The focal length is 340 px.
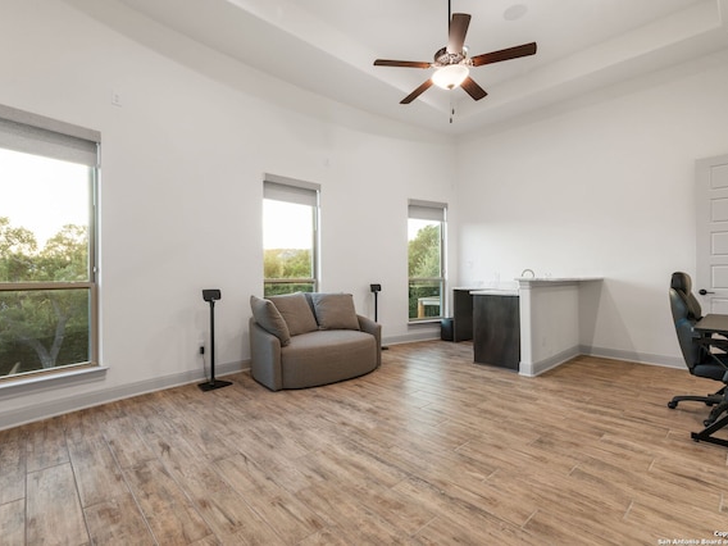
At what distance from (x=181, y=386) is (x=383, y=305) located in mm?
3181

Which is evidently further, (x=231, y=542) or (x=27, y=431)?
(x=27, y=431)

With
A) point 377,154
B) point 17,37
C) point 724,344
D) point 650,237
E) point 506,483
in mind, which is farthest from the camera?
point 377,154

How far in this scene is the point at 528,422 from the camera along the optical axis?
2.77 meters

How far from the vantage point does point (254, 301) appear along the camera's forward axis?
12.8ft

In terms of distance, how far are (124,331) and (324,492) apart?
2.67 m

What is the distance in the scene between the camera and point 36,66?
2.84 meters

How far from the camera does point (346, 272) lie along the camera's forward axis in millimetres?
5374

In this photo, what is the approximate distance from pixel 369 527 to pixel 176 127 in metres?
4.09

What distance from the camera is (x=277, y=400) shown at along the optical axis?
3.29 m

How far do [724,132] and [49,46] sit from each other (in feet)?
23.3

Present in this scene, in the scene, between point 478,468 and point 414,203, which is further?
point 414,203

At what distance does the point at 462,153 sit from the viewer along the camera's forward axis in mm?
6695

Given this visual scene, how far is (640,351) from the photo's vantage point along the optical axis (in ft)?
15.4

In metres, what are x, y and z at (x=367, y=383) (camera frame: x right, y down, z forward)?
(0.03, 1.22, 3.80)

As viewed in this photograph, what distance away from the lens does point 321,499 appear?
1817mm

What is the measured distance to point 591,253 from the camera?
5.13 metres

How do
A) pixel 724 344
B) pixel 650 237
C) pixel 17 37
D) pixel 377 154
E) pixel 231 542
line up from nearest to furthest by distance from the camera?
1. pixel 231 542
2. pixel 724 344
3. pixel 17 37
4. pixel 650 237
5. pixel 377 154

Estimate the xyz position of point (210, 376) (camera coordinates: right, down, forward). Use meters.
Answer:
(-1.74, 1.17, 3.88)

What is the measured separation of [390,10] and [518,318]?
388 cm

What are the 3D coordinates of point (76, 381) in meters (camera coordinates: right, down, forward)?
(-2.56, 0.96, 3.01)

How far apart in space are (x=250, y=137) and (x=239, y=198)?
0.81m

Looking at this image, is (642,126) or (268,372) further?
(642,126)
